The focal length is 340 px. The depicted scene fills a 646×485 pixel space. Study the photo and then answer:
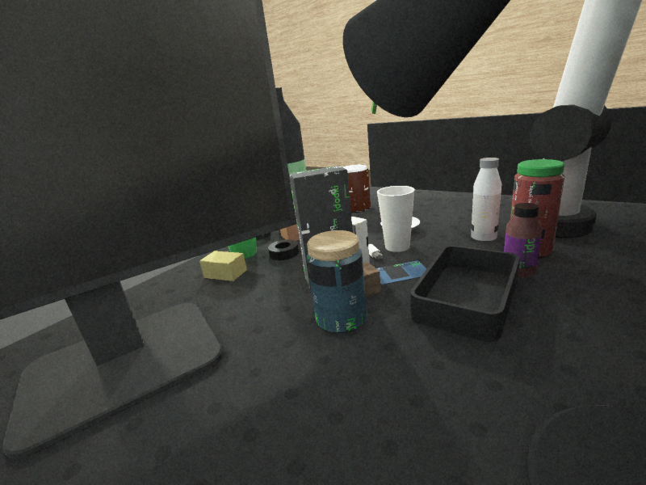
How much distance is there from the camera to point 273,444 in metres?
0.309

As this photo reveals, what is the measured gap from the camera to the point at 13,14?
299 mm

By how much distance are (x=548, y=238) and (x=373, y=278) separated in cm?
29.0

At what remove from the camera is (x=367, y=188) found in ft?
2.834

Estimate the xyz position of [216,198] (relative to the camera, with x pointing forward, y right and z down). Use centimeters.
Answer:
(43.9, -13.7, -5.6)

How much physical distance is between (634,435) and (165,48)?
0.549 m

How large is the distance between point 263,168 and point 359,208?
1.456ft

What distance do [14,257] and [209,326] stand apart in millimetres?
226

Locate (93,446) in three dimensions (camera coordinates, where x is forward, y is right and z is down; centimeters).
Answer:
(32.9, -22.1, 19.6)

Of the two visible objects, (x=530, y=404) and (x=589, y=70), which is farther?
(x=589, y=70)

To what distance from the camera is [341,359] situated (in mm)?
399

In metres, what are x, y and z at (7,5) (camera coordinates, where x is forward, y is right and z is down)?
(0.296, -0.272, -0.204)

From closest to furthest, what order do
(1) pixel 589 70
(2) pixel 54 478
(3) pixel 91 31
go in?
(2) pixel 54 478 → (3) pixel 91 31 → (1) pixel 589 70

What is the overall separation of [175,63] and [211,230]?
19.5 cm

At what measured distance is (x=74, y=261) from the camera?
1.222ft

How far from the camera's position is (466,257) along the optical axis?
0.544 meters

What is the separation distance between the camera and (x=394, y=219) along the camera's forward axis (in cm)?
61.2

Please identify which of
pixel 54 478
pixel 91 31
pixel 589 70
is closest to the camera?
pixel 54 478

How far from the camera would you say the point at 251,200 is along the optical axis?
0.466m

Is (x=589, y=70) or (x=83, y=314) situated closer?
(x=83, y=314)

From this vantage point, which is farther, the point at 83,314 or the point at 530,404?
the point at 83,314

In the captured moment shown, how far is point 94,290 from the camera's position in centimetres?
39.9

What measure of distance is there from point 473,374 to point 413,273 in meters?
0.222
